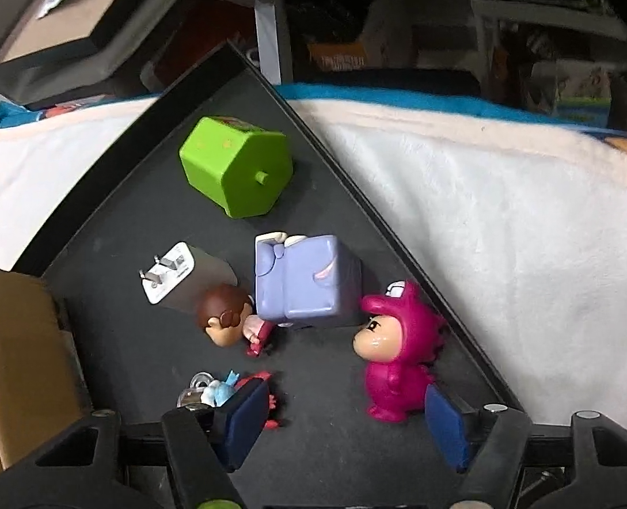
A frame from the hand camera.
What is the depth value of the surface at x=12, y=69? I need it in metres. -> Around 0.555 m
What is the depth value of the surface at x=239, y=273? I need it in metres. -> Around 0.261 m
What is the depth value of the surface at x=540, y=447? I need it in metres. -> Around 0.076 m
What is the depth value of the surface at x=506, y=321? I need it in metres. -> Around 0.186 m
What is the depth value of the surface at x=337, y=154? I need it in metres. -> Around 0.249 m
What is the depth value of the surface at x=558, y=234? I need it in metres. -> Around 0.185 m
